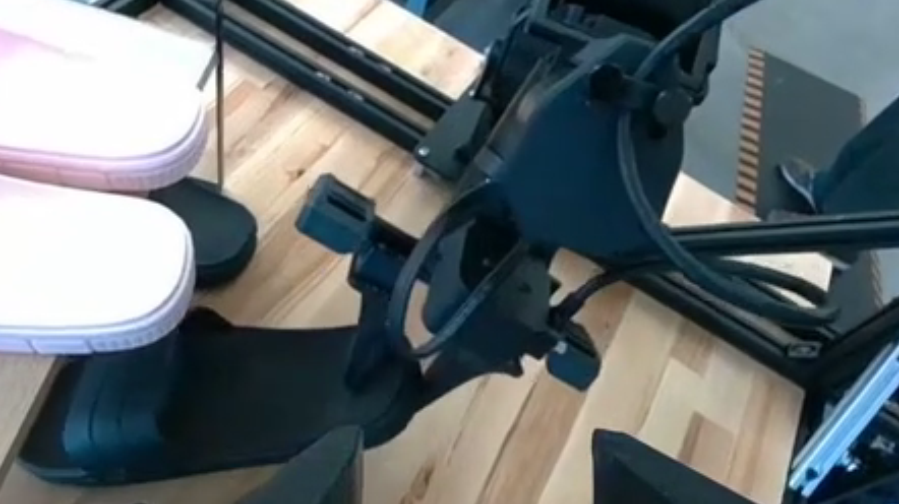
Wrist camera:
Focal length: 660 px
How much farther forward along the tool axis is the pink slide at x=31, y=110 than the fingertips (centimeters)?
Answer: I'd say 25.1 centimeters.
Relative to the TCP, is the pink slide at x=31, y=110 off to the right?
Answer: no
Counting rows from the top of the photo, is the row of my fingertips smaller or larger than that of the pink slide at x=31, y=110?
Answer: The row number is larger for the fingertips.
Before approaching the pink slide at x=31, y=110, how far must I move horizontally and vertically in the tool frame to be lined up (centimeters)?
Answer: Move the gripper 21.0 centimeters left and 5.5 centimeters up.
